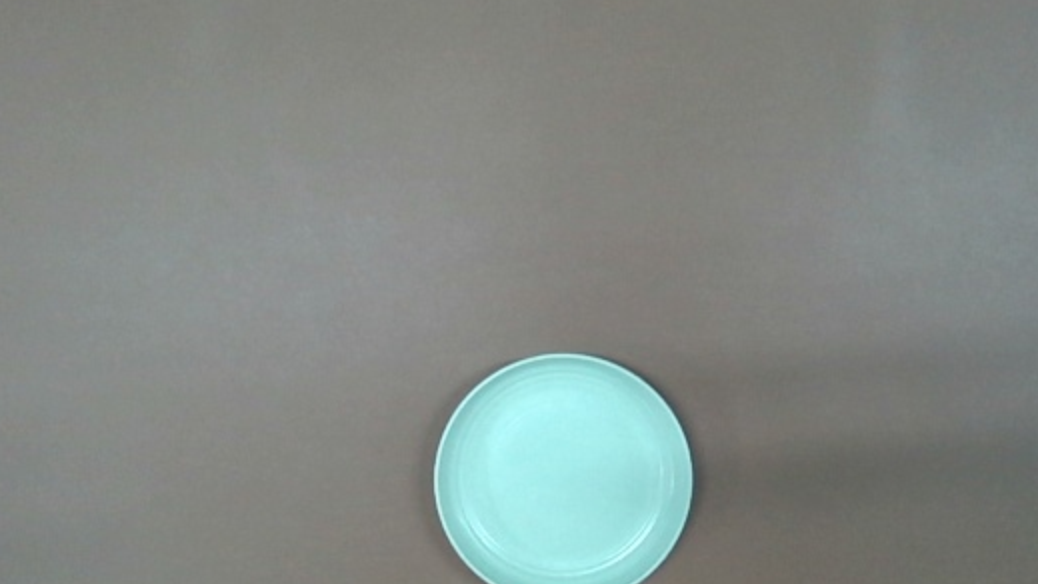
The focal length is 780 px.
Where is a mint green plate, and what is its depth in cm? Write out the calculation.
Location: (563, 463)
Edges: (435, 480), (691, 480)
Size in the image = 691 - 435 = 256 px
True size ≈ 19.8 cm
Depth = focal length × true size / size in the image = 780 × 19.8 / 256 = 60.3 cm
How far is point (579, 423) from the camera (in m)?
0.61
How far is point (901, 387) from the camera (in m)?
0.62
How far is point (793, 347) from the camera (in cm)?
61.2
